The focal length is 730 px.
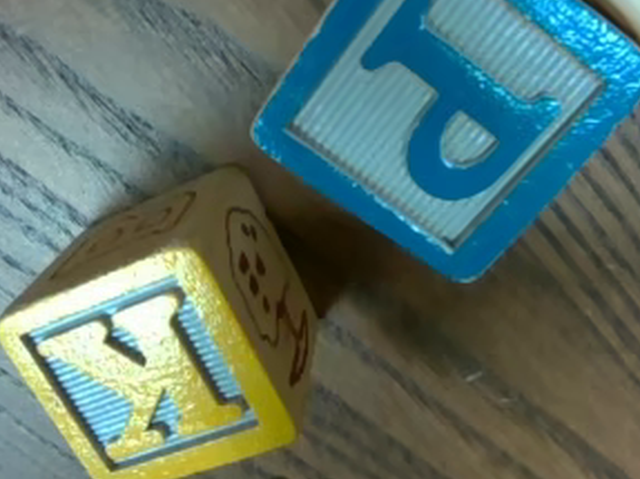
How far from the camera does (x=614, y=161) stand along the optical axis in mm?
104

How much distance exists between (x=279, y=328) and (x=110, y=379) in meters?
0.02

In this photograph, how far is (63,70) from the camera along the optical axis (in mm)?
105

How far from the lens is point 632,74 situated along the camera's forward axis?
7.0 cm

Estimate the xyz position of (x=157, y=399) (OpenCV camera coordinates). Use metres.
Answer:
(-0.020, 0.020, 0.089)

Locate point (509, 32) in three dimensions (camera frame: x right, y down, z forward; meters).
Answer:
(0.018, -0.020, 0.069)

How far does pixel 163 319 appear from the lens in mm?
84

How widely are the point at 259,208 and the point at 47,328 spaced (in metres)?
0.04

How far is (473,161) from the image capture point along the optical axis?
0.07 m

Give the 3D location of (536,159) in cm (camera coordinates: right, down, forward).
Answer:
(2.2, -0.8, 7.4)

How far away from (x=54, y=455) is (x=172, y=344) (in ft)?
0.21

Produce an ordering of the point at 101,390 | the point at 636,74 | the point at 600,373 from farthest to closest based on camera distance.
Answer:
the point at 600,373
the point at 101,390
the point at 636,74

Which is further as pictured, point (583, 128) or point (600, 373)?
point (600, 373)

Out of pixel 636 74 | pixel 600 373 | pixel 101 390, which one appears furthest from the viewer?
pixel 600 373

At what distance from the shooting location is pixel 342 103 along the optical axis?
73mm

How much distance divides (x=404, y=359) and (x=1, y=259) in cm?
6.9

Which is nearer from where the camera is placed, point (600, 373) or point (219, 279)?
point (219, 279)

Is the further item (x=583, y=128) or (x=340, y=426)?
(x=340, y=426)

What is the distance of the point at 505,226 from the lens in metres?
0.08

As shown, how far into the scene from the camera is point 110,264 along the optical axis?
8.6cm

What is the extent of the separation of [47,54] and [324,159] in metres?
0.05

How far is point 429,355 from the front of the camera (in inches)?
4.66

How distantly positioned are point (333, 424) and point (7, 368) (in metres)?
0.06
